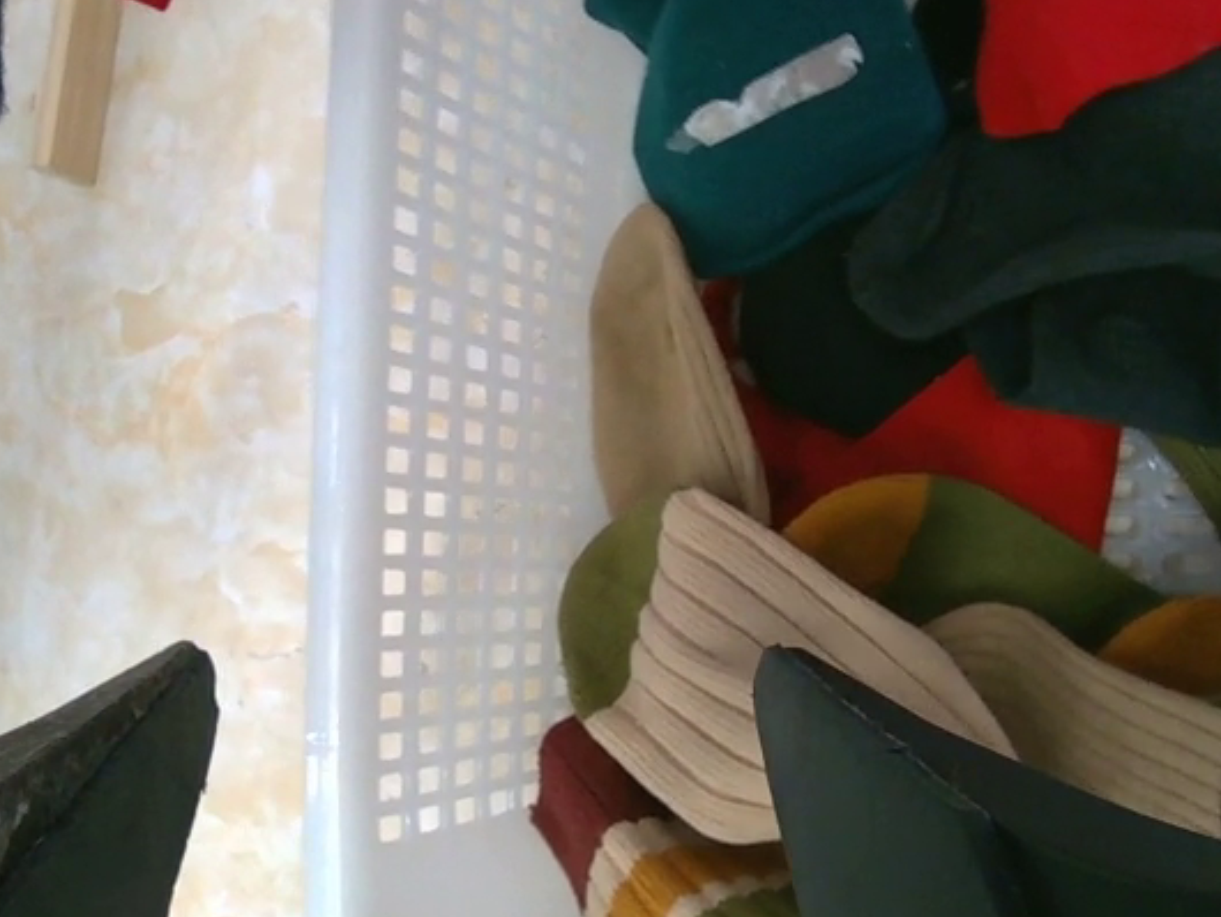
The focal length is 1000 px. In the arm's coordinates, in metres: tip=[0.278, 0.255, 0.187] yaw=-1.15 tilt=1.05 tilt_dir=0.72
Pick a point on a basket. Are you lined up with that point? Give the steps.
Basket: pixel (484, 187)
Where the gripper would land if it went straight down: (688, 656)
Offset right in the picture ~ -0.057 m
Offset up in the picture ~ 0.130 m
Picture right, in the arm's axes = (cos(yaw), sin(yaw)) = (cos(-1.15), sin(-1.15)) = (0.408, -0.913)
Picture up, in the arm's axes = (-sin(yaw), cos(yaw)) = (0.913, 0.408)
Move = offset right * picture right + offset up * picture up = -0.057 * (0.408, -0.913) + 0.130 * (0.913, 0.408) = (0.095, 0.105) m
Target = tip + move = (0.278, 0.255) + (0.095, 0.105) = (0.373, 0.360) m
Length of the move = sqrt(0.095**2 + 0.105**2) = 0.142 m
Lined up (within 0.02 m)? 0.142 >= 0.02, so no
